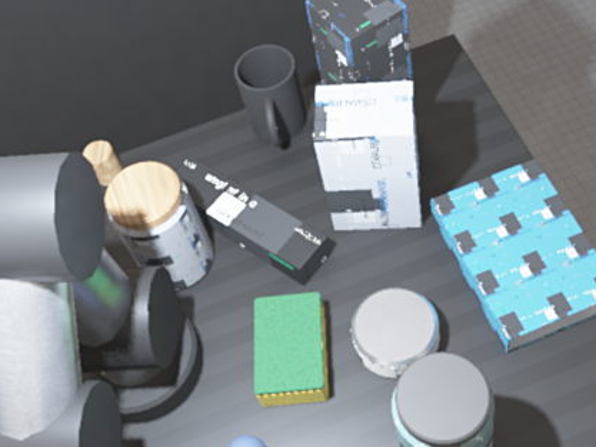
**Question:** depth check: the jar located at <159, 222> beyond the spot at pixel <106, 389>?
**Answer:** yep

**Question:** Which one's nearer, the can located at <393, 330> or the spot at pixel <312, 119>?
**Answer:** the can located at <393, 330>

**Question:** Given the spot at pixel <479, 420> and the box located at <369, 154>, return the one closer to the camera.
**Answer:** the spot at pixel <479, 420>

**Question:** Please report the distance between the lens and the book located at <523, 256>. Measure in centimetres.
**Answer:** 87.9 cm

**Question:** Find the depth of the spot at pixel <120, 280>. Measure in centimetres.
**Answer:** 75.9 cm

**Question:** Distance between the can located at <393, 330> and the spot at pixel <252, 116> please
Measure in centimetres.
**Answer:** 31.6 cm

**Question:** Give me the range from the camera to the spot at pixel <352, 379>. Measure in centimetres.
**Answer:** 87.2 cm

